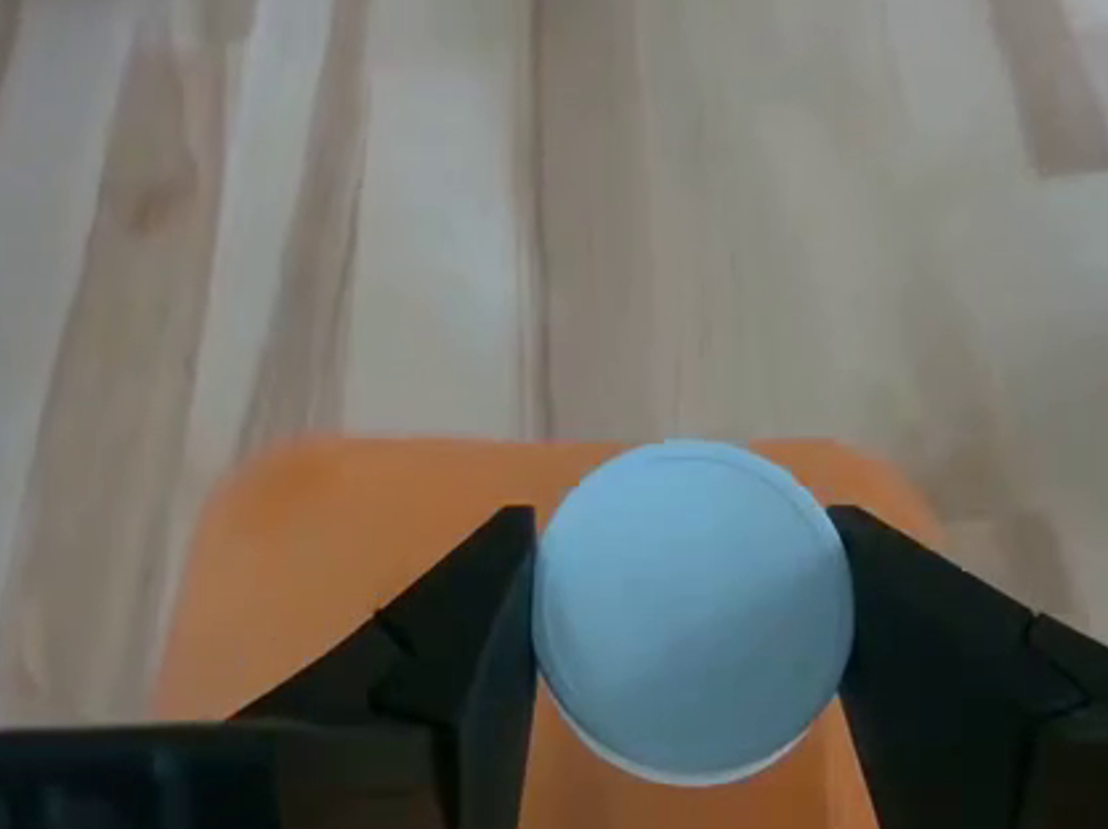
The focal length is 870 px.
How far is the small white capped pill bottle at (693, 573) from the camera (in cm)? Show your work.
Physical span ~ 3.7 cm
Endpoints: (693, 439), (693, 787)
Span in pixels = 787 - 439 = 348 px
Depth = focal length * physical span / span in pixels = 870 * 3.7 / 348 = 9.2 cm
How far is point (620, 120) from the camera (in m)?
0.26
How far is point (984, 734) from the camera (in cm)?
6.7
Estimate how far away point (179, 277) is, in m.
0.26
